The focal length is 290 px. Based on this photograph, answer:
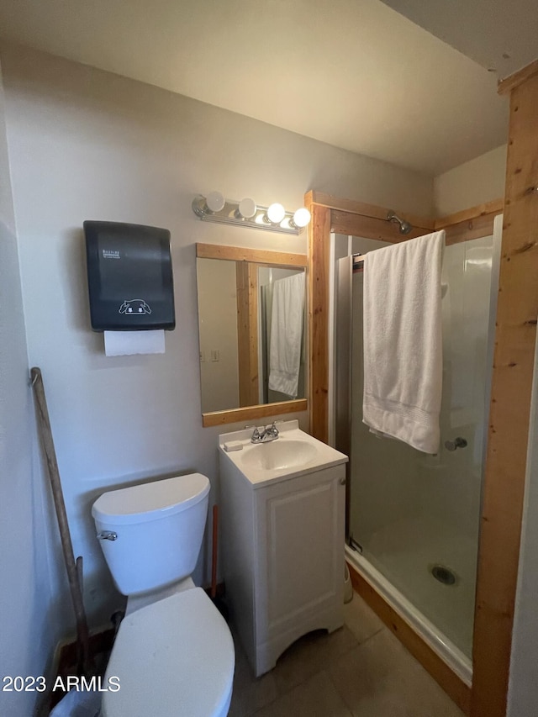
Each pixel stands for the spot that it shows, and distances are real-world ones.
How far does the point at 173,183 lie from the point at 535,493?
1.76m

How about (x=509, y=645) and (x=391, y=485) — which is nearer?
(x=509, y=645)

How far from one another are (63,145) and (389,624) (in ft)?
8.49

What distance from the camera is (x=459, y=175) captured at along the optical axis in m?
2.04

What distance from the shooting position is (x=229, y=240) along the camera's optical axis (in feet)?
4.90

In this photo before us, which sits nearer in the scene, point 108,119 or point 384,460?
point 108,119

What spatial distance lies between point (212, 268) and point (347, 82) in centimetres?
101

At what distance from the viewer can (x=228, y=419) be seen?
156cm

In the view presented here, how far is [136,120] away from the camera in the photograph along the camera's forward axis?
127 cm

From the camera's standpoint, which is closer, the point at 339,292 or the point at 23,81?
the point at 23,81

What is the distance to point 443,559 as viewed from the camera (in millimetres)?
1755

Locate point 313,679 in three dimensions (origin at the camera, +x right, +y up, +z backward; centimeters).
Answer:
(19, -136, -125)

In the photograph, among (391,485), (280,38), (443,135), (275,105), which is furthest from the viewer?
(391,485)

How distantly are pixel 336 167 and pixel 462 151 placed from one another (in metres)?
0.84

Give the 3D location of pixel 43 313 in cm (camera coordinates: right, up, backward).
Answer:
(-90, 18, -117)

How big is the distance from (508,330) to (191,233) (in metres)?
1.32

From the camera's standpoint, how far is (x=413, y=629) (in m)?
1.33

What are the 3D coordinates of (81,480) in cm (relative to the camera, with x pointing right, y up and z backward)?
(-82, -53, -128)

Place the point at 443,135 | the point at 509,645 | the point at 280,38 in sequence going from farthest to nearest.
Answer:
the point at 443,135, the point at 280,38, the point at 509,645

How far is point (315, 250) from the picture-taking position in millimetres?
1694

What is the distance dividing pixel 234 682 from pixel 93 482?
41.6 inches

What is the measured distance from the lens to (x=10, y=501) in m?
0.88

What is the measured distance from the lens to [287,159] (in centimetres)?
162
